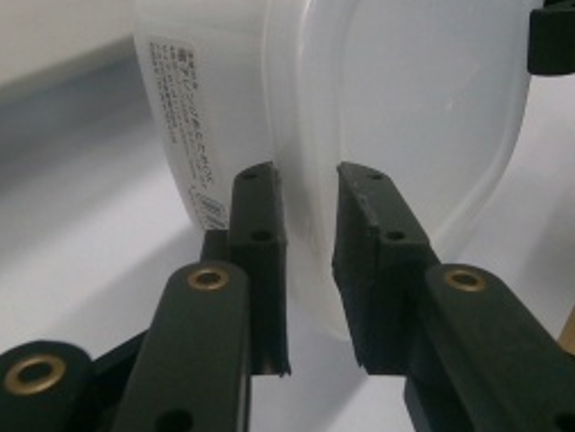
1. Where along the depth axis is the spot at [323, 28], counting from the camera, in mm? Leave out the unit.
102
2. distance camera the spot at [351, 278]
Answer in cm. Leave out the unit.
9.3
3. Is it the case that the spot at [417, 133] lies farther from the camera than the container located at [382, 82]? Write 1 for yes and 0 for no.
1
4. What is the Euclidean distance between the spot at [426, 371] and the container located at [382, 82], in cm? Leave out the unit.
8.8
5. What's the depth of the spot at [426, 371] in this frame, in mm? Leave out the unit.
77
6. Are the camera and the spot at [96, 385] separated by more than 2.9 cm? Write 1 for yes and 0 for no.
1
